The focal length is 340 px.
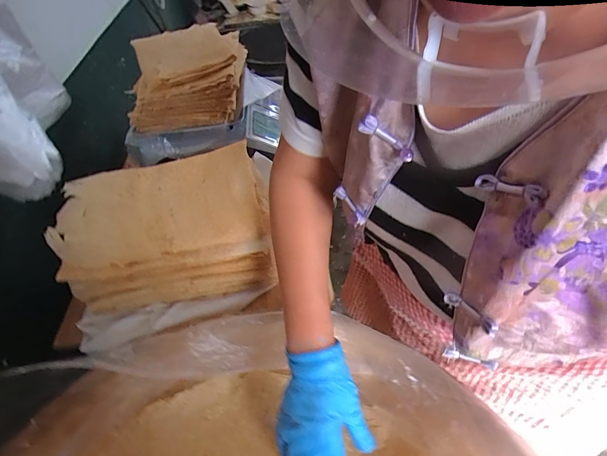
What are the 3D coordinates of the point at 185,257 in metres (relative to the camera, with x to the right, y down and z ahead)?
(-0.167, 0.041, 0.483)

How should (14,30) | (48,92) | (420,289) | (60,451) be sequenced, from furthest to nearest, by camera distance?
1. (48,92)
2. (14,30)
3. (60,451)
4. (420,289)

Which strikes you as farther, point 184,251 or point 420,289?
point 184,251

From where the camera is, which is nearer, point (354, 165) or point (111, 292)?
point (354, 165)

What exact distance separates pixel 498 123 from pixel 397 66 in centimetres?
7.6

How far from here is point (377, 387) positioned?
0.461 meters

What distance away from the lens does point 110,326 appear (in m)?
0.525

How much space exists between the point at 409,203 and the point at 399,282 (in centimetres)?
20.6

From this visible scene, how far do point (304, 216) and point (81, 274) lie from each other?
0.322 meters

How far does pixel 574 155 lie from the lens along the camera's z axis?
0.162 meters

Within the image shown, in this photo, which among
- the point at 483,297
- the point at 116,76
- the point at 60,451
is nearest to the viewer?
the point at 483,297

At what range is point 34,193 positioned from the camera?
1.725ft

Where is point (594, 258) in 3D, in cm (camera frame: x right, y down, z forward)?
(15.6, 1.6, 18.3)

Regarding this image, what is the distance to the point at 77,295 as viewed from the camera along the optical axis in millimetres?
491

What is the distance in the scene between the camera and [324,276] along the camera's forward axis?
39.7 cm

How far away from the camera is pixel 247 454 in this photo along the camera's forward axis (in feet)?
1.445

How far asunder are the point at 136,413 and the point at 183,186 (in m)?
0.325

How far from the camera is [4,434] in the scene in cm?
41.0

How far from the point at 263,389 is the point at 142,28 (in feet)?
4.012

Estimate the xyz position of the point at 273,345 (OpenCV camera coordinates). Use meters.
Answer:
(-0.042, 0.168, 0.489)

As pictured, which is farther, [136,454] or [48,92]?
[48,92]

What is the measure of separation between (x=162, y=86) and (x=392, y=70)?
1.810 ft

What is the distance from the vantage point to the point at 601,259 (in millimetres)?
181
